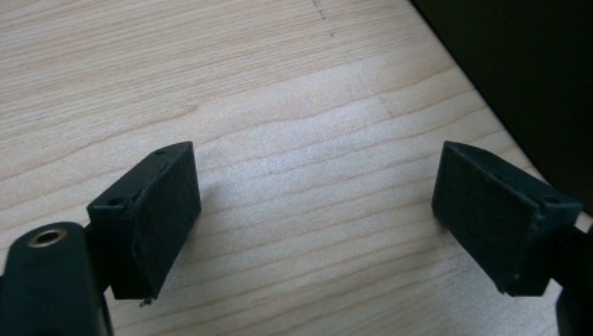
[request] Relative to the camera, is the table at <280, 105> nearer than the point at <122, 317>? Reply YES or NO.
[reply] NO
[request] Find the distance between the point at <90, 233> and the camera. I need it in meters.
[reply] It's 0.065 m away.
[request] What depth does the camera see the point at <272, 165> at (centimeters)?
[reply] Somewhere near 10.7 cm.
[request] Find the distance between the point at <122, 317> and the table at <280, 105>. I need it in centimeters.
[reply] It's about 8.6 cm.
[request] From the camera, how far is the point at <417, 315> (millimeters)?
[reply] Somewhere near 88 mm.
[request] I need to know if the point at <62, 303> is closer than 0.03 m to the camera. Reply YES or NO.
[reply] NO
